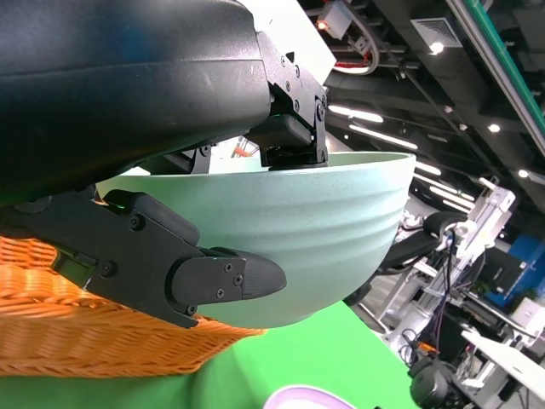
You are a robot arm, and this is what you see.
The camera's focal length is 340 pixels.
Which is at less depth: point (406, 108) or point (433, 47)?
Point (433, 47).
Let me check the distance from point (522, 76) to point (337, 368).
About 4.81 m.
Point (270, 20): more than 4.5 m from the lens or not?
No.
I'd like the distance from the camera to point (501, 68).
About 3.62 m.
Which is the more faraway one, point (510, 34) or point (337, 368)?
Point (510, 34).
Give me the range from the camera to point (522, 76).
About 3.93 m.
